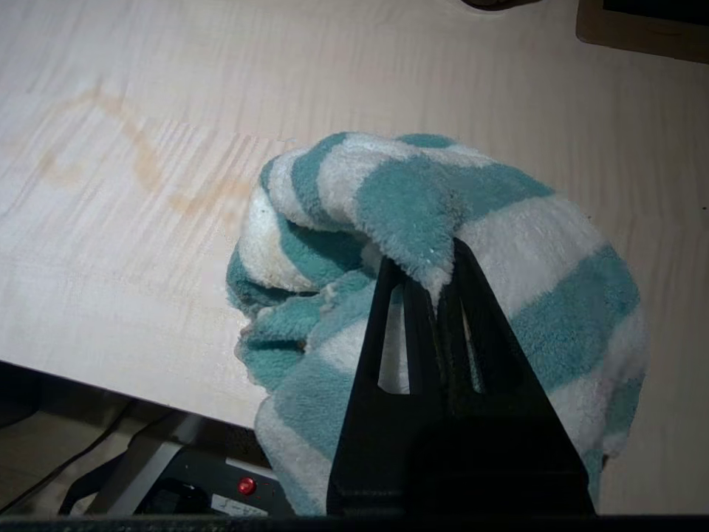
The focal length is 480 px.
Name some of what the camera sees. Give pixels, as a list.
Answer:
- striped cloth (427, 221)

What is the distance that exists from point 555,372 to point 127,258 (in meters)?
0.315

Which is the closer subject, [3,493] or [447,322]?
[447,322]

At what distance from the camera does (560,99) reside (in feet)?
1.179

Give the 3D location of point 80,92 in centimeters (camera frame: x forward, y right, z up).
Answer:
(40.6, -22.2, 14.2)

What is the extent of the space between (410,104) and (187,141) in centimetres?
17.6

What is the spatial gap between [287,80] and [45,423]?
1104mm

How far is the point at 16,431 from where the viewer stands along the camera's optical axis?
1.135m

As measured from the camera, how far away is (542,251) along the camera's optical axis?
12.9 cm

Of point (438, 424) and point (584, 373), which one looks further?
point (584, 373)

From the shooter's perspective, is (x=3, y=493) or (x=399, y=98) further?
(x=3, y=493)

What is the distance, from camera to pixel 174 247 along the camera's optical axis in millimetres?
348

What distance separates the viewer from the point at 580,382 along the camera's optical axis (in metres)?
0.115

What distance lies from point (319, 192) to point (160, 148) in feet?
0.960

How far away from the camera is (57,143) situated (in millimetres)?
389

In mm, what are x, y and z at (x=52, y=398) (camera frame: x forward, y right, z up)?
(1139, -688, -304)

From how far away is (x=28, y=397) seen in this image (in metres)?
1.119

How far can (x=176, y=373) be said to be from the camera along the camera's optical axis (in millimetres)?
314
